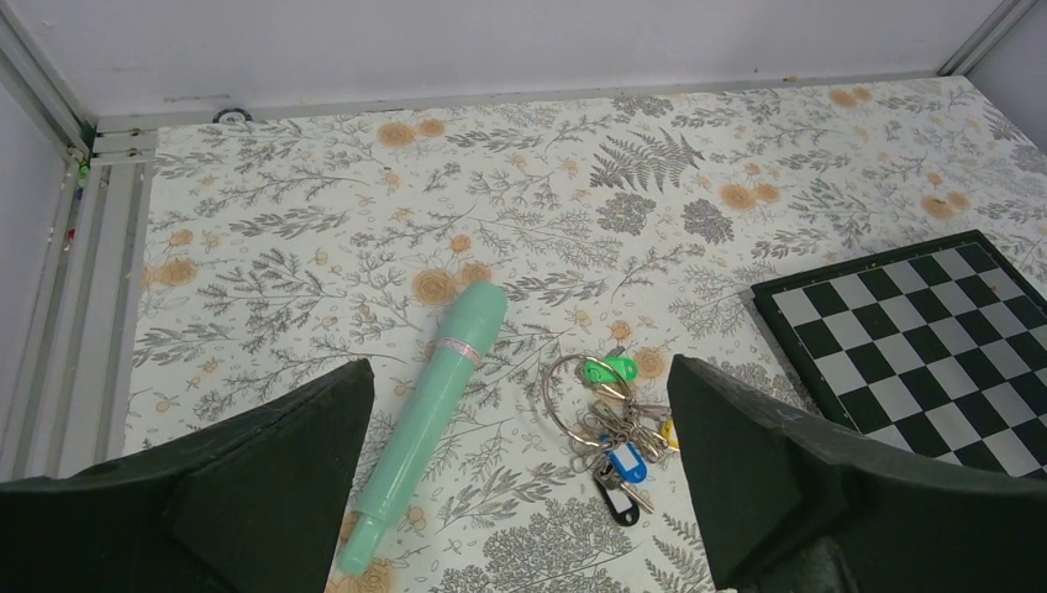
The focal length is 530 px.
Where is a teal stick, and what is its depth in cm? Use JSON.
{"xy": [471, 326], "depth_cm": 42.3}
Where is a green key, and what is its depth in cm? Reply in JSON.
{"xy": [622, 365], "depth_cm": 46.6}
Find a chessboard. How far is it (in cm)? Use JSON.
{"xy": [906, 326], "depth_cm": 50.7}
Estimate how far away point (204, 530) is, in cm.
7.3
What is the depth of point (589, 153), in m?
0.604
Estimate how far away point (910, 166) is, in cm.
67.3
